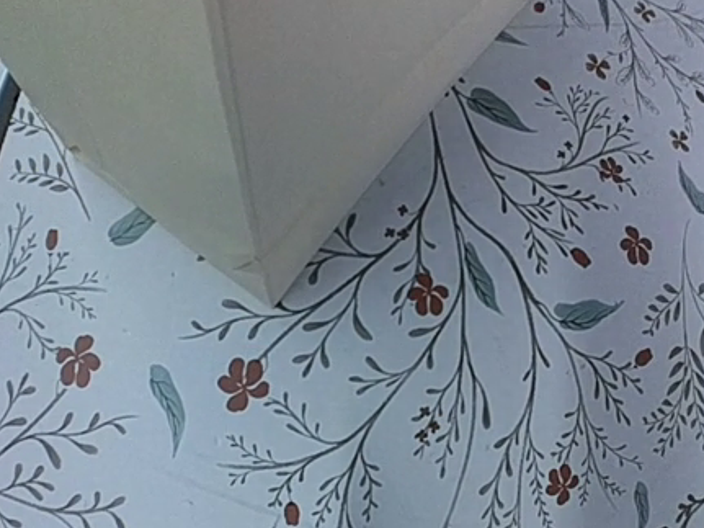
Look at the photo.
(1) In this picture, how far from the camera is the surface at [677, 97]?
Solution: 24.3 cm.
(2) In this picture, how far from the camera is the surface at [154, 264]?
Solution: 19.8 cm.
(3) In this picture, how far from the camera is the surface at [187, 499]?
Solution: 17.6 cm.
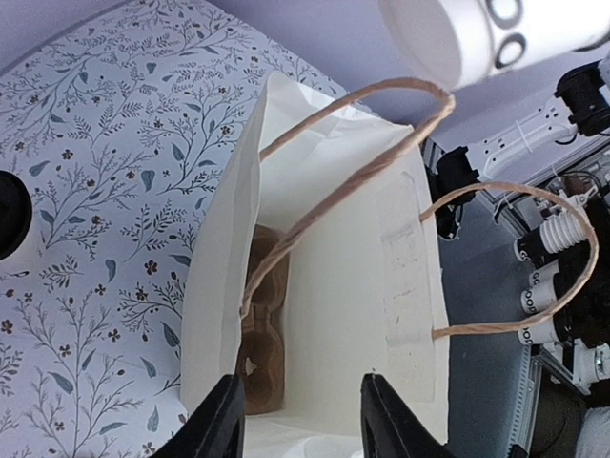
(4) In this picture, how far from the camera is the surface at [215, 396]?
Solution: 7.6 cm.
(5) In this picture, how far from the camera is the surface at [255, 314]?
Solution: 35.4 cm.
(6) In this picture, how far from the camera is the surface at [270, 55]?
Solution: 61.3 cm.
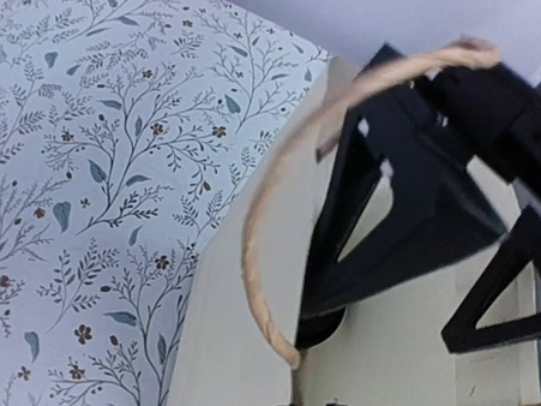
(7) In this picture, how far from the camera is the surface at [154, 89]?
Solution: 48.9 cm.
(8) In this picture, how far from the camera is the surface at [449, 213]?
Solution: 7.7 cm.
(9) In this picture, how far from the camera is the surface at [284, 48]?
Solution: 60.9 cm.
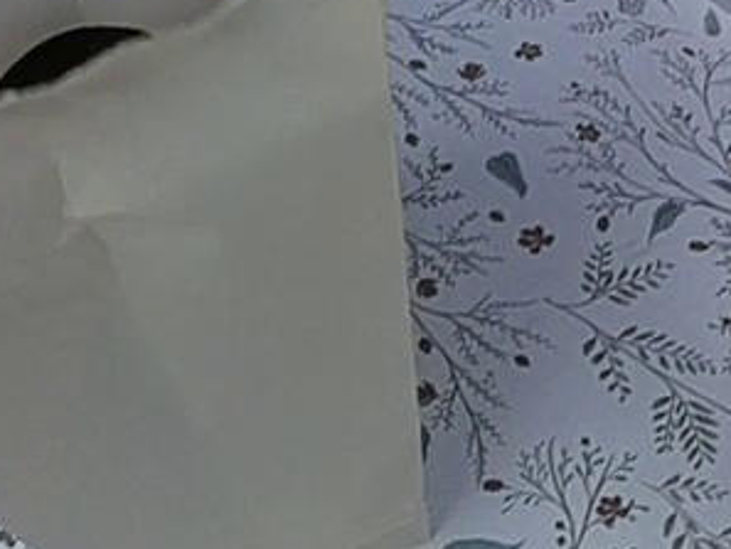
(10) In this picture, how far from the camera is the surface at [724, 272]?
Solution: 38.9 cm.
(11) In this picture, how far from the camera is the surface at [104, 397]?
Solution: 16.6 cm.
(12) In this picture, how far from the camera is the surface at [444, 281]?
Solution: 40.1 cm.
